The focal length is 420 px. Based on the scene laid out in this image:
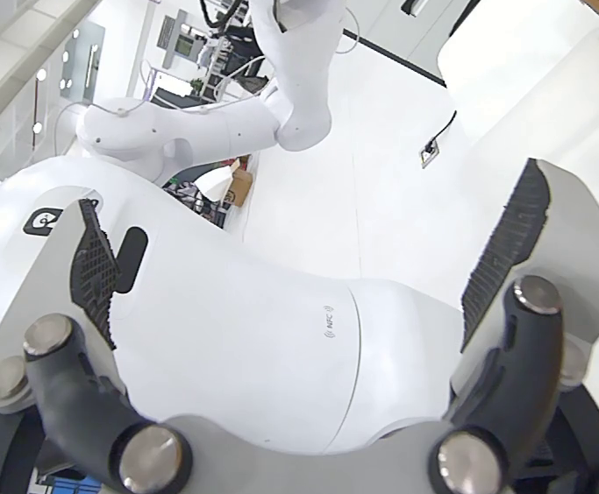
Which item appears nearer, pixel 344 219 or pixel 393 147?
pixel 393 147

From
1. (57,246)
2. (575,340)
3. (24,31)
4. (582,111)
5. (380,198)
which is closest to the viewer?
(575,340)

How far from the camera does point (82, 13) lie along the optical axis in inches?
182.71

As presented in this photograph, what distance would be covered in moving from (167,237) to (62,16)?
5.496 meters

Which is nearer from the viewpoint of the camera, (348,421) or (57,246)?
(57,246)

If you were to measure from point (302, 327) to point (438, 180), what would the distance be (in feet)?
5.870

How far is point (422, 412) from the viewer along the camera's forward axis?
474 millimetres

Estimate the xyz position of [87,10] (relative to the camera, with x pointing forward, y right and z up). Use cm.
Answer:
(468.3, -260.5, 280.1)

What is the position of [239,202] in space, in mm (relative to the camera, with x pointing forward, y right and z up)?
(5381, -832, 555)

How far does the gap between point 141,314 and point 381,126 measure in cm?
269.9

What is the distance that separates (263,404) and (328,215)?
9.355 feet

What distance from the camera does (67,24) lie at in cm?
457.0

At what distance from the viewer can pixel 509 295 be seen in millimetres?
75

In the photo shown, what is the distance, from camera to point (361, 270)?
8.535ft

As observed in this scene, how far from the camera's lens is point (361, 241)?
8.855 feet

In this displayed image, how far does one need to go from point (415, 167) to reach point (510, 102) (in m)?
1.786

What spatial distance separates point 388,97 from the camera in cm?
284.4

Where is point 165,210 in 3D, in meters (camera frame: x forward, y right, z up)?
(0.472, -0.155, 0.040)

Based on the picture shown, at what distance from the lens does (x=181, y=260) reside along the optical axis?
1.467 feet

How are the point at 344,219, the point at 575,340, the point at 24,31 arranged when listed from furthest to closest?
the point at 24,31 → the point at 344,219 → the point at 575,340

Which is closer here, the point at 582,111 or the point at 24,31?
the point at 582,111

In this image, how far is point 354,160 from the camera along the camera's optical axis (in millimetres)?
3114

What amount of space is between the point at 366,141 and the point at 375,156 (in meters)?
0.244
